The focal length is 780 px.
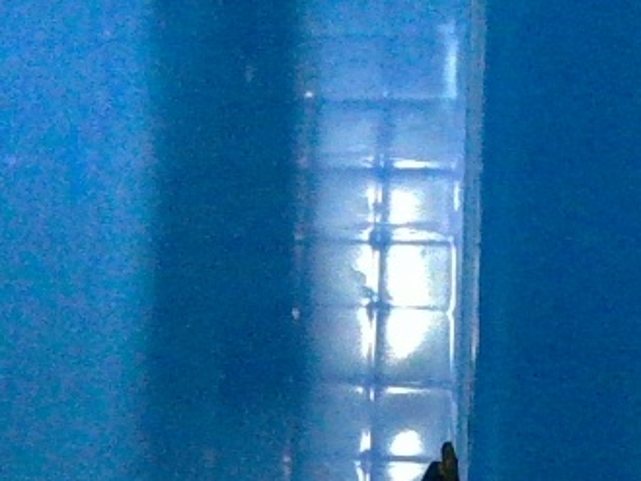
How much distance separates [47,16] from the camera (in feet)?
0.832

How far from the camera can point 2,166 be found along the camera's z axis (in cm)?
24.1

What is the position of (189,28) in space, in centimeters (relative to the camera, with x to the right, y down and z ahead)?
(-3.7, -6.1, 23.6)

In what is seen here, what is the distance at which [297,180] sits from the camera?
22.9 cm

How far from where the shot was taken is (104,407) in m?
0.222

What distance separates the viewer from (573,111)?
6.3 centimetres

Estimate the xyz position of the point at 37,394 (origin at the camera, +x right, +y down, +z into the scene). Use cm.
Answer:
(-7.9, 4.4, 22.7)

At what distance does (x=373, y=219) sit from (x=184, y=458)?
8.6cm

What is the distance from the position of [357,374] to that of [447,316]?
3.6cm

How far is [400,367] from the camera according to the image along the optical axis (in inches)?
8.80

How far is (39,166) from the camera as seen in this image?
0.775ft

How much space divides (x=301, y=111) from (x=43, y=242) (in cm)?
8.2

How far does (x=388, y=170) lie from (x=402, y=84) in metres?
0.026

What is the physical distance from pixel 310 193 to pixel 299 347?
0.148ft

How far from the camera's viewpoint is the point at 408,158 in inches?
9.25

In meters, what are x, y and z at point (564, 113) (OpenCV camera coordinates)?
(0.020, -0.010, 0.063)

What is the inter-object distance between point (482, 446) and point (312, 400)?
15.9cm

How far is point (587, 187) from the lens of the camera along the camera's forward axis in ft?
0.202
